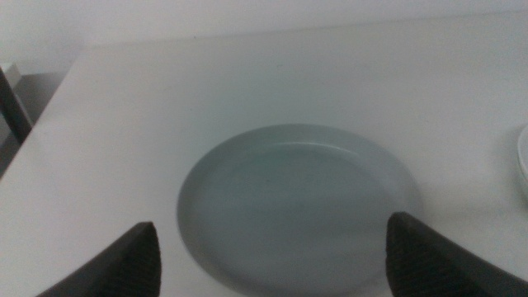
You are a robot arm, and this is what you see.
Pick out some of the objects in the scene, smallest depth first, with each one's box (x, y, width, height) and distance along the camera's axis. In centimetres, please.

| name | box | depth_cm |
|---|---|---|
| gray plate | [177, 125, 243, 171] | 30.2 |
| white bowl | [517, 126, 11, 71] | 34.8 |

